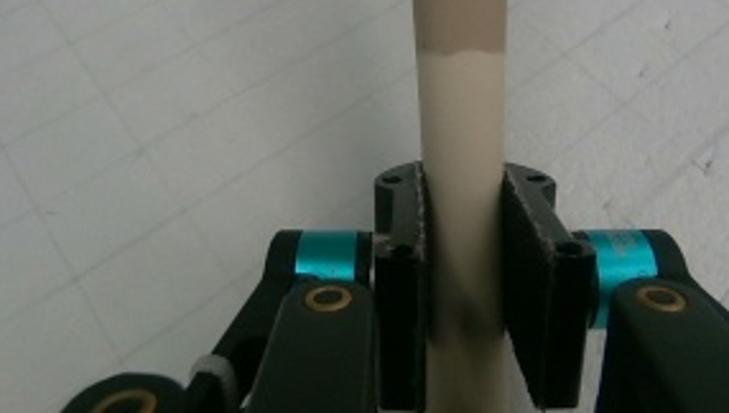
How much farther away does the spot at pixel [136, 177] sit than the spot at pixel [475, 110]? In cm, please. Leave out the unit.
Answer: 3.8
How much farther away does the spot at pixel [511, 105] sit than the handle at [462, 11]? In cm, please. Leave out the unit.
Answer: 4.9
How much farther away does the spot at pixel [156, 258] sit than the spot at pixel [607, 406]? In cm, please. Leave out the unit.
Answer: 4.4
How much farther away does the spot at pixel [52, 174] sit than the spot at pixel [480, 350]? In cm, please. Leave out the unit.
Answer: 3.8
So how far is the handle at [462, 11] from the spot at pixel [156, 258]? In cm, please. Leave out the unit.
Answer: 7.5
